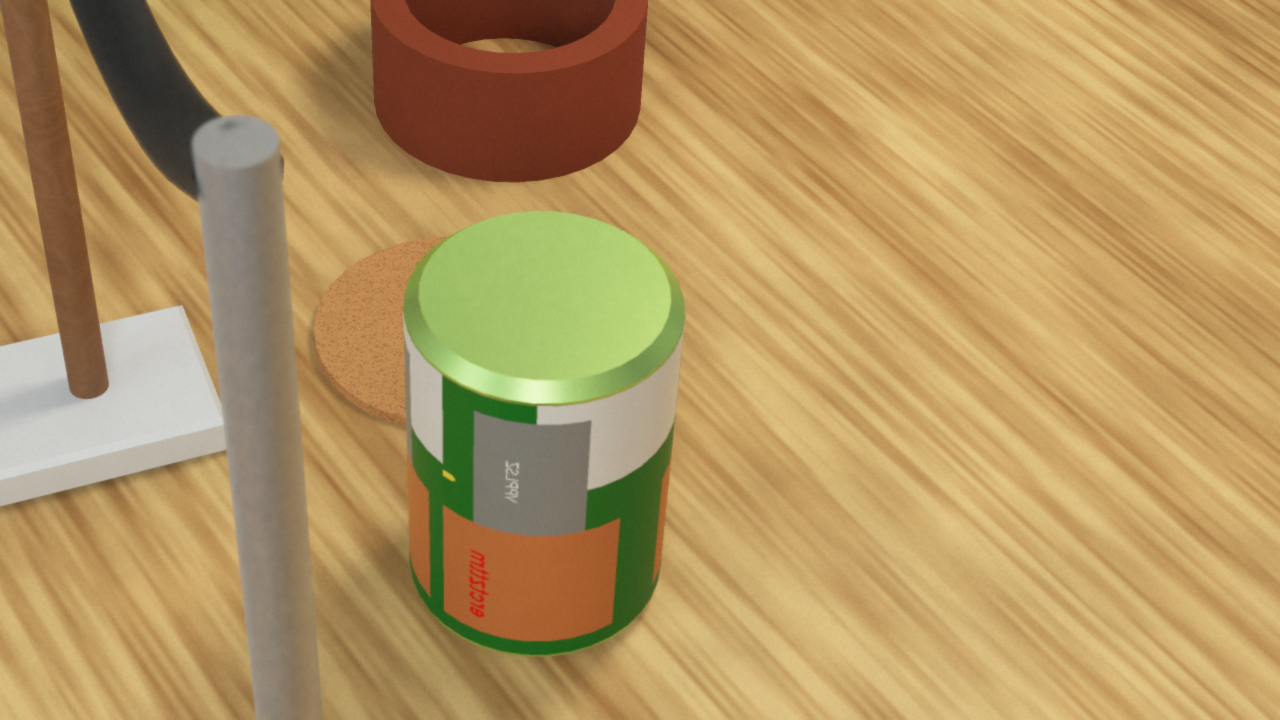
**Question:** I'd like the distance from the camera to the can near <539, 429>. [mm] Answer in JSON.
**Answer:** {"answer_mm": 540}

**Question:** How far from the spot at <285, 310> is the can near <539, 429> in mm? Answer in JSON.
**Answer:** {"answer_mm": 220}

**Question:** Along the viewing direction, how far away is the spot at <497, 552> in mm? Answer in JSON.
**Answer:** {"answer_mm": 575}

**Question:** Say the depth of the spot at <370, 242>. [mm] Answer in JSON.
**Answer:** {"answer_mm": 734}

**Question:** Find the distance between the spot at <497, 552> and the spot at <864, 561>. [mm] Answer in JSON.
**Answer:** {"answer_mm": 126}

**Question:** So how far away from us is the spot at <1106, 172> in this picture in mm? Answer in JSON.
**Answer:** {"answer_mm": 786}

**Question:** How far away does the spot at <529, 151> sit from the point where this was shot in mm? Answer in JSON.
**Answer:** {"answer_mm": 754}

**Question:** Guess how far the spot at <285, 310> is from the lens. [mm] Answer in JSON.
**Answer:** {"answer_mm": 323}

